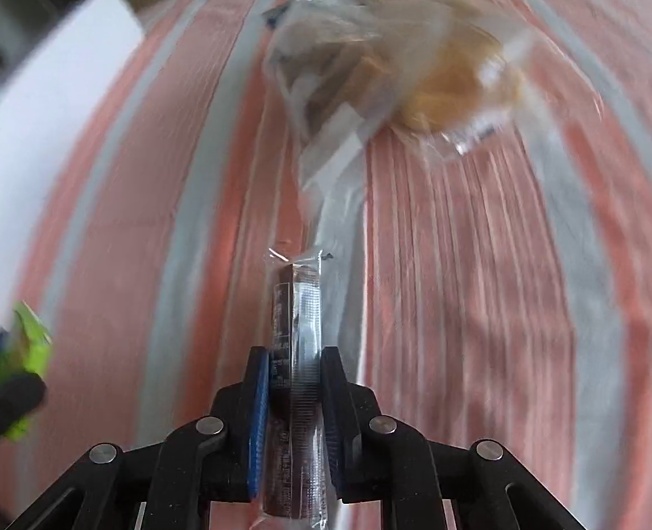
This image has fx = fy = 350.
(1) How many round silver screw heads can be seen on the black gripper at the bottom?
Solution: There are four round silver screw heads.
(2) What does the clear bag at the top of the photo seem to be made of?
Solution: Thin clear plastic
(3) Tell me how far into the scene the surface at (581, 231) sits, measured from the camera. Use inches. No need to be exact.
Solution: 4
(4) What's the camera depth reading for the surface at (573, 396) in inches? No need to be exact.
Solution: 3
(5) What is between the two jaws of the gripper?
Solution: A narrow, dark item in a shiny clear wrapper is between the two jaws.
(6) Has the brown snack bar at (294, 402) got more than 5 inches of space between it and the camera?
Solution: nope
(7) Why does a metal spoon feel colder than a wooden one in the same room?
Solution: Metal carries heat away from your hand faster than wood does.
